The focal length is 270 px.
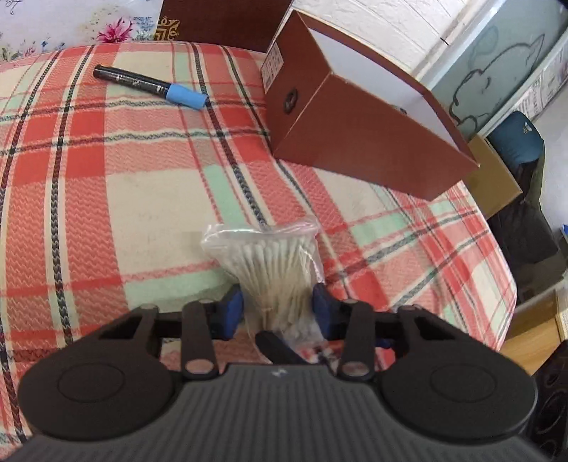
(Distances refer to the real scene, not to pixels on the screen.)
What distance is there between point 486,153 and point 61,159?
1.457 m

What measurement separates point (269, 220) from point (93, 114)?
188 mm

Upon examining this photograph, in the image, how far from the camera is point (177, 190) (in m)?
0.183

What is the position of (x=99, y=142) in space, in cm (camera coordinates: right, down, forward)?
(-14.3, -6.9, 17.1)

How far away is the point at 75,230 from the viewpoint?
0.132m

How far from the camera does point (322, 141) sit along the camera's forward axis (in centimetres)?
23.2

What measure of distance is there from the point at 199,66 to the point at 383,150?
24.0 centimetres

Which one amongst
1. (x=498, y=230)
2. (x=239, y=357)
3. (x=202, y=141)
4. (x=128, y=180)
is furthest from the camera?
(x=498, y=230)

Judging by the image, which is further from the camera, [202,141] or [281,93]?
[281,93]

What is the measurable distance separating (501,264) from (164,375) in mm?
590

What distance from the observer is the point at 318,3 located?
0.349 metres

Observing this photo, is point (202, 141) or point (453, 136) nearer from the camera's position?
point (202, 141)

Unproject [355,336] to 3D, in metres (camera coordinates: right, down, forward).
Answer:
(0.024, 0.033, 0.074)

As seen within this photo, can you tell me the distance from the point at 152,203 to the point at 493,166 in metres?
1.389

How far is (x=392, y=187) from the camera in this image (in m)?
0.317

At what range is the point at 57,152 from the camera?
0.484ft

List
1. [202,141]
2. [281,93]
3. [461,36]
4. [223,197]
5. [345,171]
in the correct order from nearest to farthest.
[223,197]
[202,141]
[281,93]
[345,171]
[461,36]

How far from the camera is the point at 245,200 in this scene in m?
0.205

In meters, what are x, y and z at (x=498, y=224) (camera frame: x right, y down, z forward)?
(1.397, -0.026, 1.238)

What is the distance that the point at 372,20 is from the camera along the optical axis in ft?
1.353

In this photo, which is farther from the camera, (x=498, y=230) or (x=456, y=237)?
(x=498, y=230)

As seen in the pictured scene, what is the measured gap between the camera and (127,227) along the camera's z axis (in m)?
0.151

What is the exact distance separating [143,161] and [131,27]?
10.50 inches
